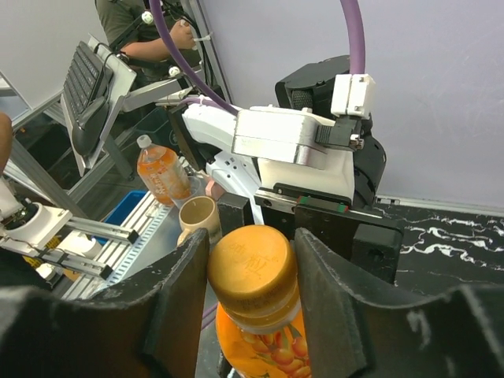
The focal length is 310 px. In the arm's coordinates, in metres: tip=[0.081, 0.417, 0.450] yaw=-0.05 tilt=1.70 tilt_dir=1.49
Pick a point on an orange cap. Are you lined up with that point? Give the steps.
Orange cap: pixel (253, 269)
Spot straight below the gripper: (251, 232)
Gap right in the picture ≈ 0.002 m
Gap up in the picture ≈ -0.025 m
Picture right, in the arm's axes = (cos(yaw), sin(yaw)) = (cos(-0.05), sin(-0.05)) = (0.999, -0.050)
Picture up, in the arm's axes = (-sin(yaw), cos(yaw)) = (0.050, 0.999)
Move = gap right × picture right + gap up × picture up = 0.002 × (0.999, -0.050) + (-0.025) × (0.050, 0.999) = (0.001, -0.025) m
Target = tip + move = (0.081, 0.417) + (0.001, -0.025) = (0.082, 0.392) m
Length of the move = √(0.001² + (-0.025)²) = 0.025 m
Lined up (within 0.02 m)? 0.025 ≥ 0.02, so no
